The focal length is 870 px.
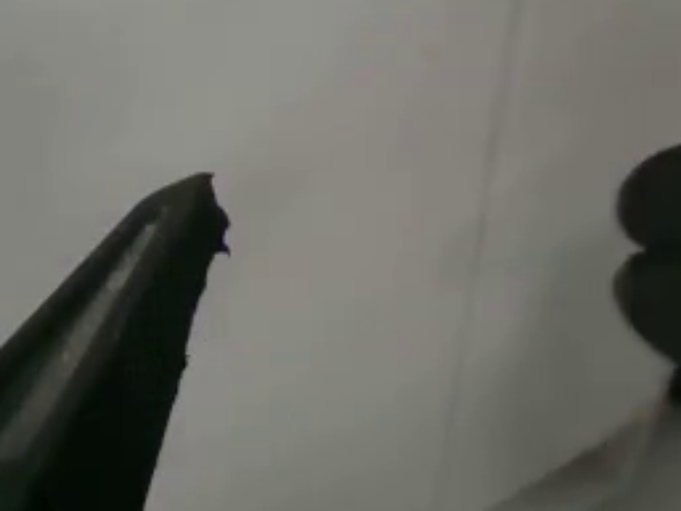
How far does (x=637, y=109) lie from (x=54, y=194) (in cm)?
26.7

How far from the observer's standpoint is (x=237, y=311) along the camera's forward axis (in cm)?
33.6

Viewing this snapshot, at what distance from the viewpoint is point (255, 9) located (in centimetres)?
26.2

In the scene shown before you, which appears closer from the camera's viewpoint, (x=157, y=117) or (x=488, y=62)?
(x=157, y=117)

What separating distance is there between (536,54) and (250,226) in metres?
0.134

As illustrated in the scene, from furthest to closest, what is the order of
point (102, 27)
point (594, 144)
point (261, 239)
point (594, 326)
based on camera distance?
1. point (594, 326)
2. point (594, 144)
3. point (261, 239)
4. point (102, 27)

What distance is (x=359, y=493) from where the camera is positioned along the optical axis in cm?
48.8

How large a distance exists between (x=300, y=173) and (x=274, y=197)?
0.012 metres

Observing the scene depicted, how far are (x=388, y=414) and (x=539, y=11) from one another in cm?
22.2

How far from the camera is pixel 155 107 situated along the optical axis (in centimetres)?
26.3

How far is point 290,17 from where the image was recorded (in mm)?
270

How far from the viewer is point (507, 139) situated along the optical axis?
36.2 cm

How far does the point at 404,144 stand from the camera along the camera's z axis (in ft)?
1.085

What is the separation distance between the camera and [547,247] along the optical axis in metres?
0.428

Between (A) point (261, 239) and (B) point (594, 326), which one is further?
(B) point (594, 326)

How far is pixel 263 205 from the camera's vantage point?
0.311 metres

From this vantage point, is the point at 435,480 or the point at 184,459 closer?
the point at 184,459

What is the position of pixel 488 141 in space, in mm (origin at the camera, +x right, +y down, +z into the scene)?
(62, -48, 357)

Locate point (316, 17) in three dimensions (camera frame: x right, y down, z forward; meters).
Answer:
(-0.007, -0.075, 0.275)

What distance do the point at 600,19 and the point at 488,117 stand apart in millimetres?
64

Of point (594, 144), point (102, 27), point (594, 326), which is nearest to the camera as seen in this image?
point (102, 27)

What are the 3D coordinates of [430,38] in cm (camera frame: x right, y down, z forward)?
(3.2, -7.8, 30.6)

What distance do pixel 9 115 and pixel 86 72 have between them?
0.022 m
